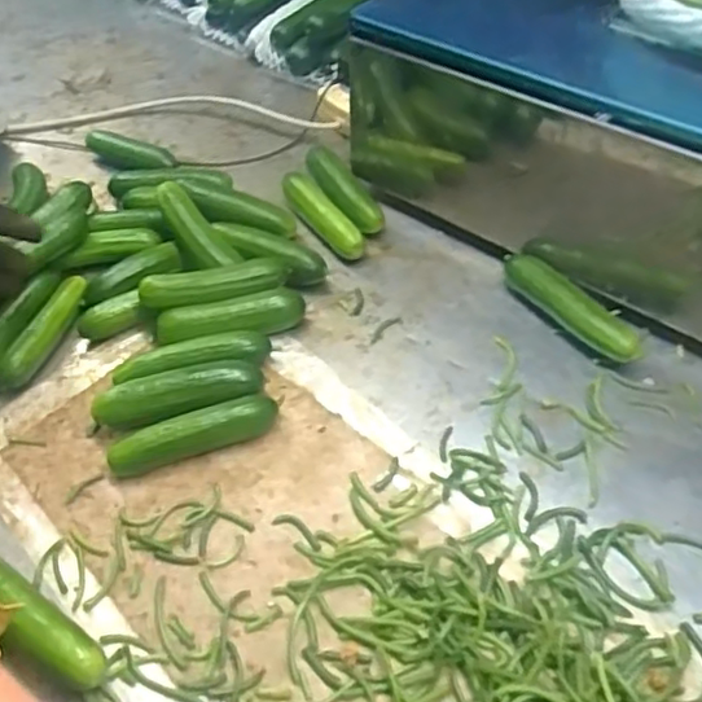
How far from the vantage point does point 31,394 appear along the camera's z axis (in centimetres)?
56.8

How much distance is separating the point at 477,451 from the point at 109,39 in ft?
2.479

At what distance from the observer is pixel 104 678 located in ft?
1.403

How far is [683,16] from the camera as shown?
0.513 metres

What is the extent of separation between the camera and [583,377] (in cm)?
57.8

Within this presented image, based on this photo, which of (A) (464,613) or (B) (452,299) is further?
(B) (452,299)

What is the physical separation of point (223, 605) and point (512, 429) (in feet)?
0.752

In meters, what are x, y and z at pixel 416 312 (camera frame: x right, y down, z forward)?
(0.049, -0.032, 0.626)

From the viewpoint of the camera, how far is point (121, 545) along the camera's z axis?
0.486m

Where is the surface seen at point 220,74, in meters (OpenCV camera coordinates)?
(-0.160, -0.338, 0.900)

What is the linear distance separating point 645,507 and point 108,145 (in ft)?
1.968

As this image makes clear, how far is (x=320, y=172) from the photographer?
69.2 centimetres

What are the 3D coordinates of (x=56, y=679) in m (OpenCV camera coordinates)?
(-0.166, 0.184, 0.413)

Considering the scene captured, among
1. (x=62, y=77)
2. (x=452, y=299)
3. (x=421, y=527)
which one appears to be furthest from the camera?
(x=62, y=77)

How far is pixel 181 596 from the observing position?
0.464 metres

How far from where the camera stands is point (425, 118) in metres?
0.817

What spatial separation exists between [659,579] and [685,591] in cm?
1.4

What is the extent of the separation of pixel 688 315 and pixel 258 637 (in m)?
0.390

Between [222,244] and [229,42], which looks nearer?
[222,244]

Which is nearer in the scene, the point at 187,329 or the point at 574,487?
the point at 574,487

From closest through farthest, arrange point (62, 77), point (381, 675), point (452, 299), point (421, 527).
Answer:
point (381, 675) → point (421, 527) → point (452, 299) → point (62, 77)

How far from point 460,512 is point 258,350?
186 mm

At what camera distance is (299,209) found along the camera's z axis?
0.684 metres
